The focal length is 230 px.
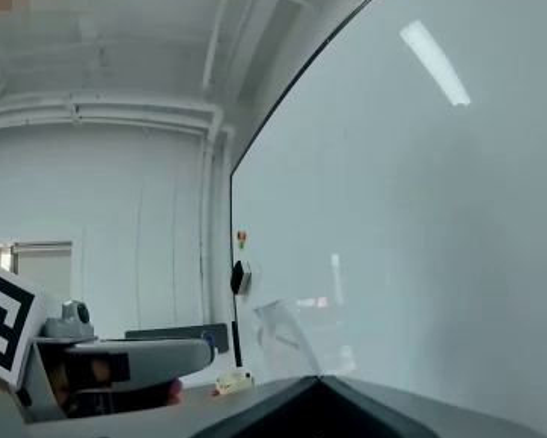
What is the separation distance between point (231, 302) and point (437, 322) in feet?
6.18

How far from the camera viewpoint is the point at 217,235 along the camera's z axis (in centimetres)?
202.1

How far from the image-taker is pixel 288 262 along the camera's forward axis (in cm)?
44.7

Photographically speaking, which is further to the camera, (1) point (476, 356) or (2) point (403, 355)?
(2) point (403, 355)

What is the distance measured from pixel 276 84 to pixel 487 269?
2.09 m

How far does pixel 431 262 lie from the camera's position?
187mm

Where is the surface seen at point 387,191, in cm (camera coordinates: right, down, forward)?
(13.1, -3.6, 25.0)

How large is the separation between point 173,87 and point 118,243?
157.6 cm

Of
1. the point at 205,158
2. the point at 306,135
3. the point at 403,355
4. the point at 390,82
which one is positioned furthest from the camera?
the point at 205,158

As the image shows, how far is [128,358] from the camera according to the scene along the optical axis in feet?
0.38

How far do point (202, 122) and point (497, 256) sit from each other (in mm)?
2329

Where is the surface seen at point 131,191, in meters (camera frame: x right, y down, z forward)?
(-1.230, -0.269, 1.914)

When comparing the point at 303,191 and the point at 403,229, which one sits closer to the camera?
the point at 403,229

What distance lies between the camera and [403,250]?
0.720 feet

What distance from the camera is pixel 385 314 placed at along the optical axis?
8.87 inches

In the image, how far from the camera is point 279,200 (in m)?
0.51

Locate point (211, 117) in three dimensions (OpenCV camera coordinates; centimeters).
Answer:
(-56.7, -91.9, 206.9)

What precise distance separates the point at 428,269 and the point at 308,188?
0.840 ft

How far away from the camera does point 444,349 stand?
0.15 m

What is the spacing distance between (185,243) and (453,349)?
2000 mm

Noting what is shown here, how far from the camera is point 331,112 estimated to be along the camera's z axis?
368 mm

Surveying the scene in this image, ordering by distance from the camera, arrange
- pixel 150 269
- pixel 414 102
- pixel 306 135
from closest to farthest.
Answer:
pixel 414 102, pixel 306 135, pixel 150 269
